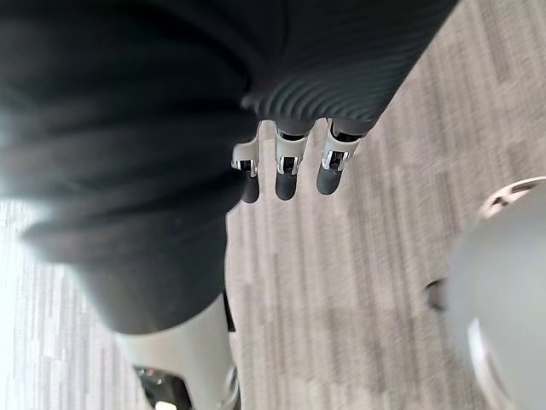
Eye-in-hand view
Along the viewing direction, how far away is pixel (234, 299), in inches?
28.8
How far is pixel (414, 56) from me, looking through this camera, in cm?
7.0
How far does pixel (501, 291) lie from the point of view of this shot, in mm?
152
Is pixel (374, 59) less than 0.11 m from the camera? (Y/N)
Y
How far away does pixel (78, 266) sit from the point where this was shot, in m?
0.052
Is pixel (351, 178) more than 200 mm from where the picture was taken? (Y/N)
Y
